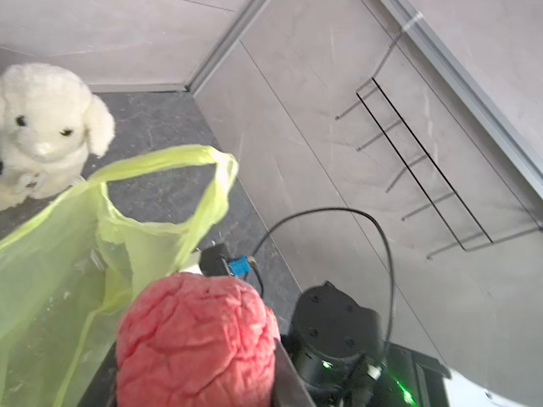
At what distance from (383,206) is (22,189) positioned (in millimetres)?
672

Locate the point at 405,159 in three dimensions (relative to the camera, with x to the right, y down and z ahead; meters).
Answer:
(0.247, -0.084, 0.714)

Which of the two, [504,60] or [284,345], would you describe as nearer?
[284,345]

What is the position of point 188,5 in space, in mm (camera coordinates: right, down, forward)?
(-174, -392, 647)

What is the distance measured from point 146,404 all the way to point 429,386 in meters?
0.33

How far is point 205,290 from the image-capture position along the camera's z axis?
82 millimetres

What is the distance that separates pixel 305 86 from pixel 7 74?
60.5 centimetres

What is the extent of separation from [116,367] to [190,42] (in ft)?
2.65

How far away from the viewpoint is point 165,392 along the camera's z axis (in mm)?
70

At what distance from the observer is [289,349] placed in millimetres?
293

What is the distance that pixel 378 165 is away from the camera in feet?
2.43

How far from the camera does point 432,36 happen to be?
0.62 m

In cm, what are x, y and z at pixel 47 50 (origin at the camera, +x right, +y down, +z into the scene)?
(-40.3, -26.1, 50.5)

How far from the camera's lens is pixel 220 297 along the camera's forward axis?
0.264ft

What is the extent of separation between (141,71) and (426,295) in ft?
2.51

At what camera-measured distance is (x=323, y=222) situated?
83.5cm

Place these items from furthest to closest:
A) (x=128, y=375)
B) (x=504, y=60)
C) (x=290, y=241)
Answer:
(x=290, y=241) → (x=504, y=60) → (x=128, y=375)

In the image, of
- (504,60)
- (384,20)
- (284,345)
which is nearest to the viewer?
(284,345)

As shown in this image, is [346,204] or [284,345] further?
[346,204]

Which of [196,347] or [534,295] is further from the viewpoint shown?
[534,295]

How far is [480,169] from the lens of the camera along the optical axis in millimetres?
662

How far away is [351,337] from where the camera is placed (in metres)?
0.29

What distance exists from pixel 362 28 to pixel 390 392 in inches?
23.71
